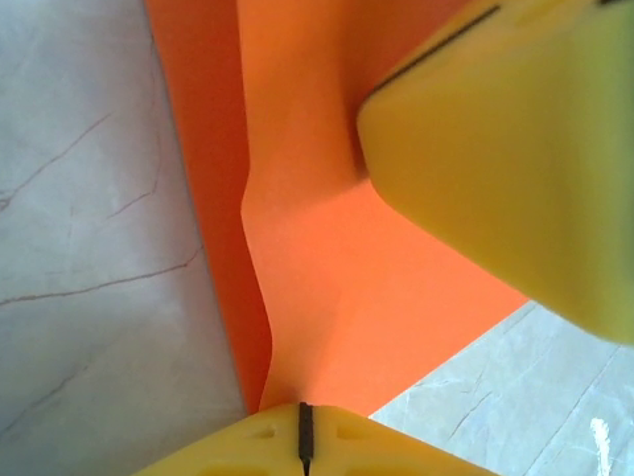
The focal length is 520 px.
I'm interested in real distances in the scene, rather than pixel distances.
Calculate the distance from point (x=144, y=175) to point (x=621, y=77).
As the crow flies, point (x=144, y=175) to point (x=621, y=77) is 5.8cm.

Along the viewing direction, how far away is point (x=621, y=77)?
The image puts point (x=621, y=77) at a depth of 4.1cm.

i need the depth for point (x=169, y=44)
From the viewpoint of this photo, point (x=169, y=44) is 7.2cm away.

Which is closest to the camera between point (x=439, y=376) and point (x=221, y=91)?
Of point (x=439, y=376) and point (x=221, y=91), the lower depth value goes to point (x=221, y=91).

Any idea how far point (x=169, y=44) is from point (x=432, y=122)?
The 3D distance between point (x=169, y=44) and point (x=432, y=122) comes to 3.9cm.

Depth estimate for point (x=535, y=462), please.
Along the camera's viewing axis, point (x=535, y=462) is 15.8cm out.

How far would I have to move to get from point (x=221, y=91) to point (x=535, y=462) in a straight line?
Point (x=221, y=91) and point (x=535, y=462) sit about 14.5cm from each other.

